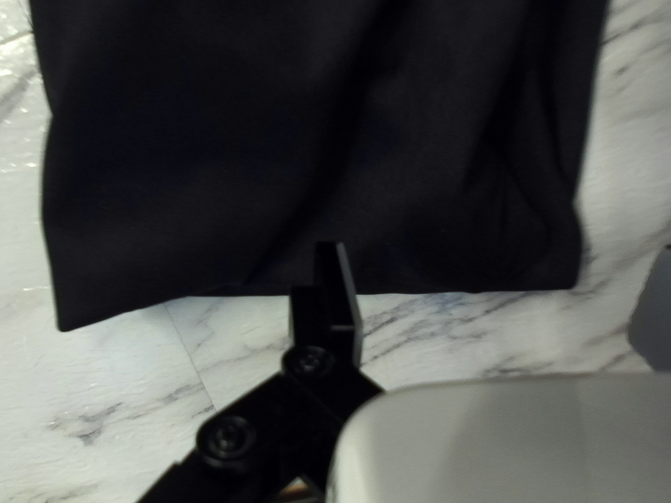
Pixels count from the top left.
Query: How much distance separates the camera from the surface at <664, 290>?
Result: 0.151m
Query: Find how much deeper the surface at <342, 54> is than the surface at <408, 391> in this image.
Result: 0.118m
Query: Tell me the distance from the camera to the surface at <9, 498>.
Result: 0.314m
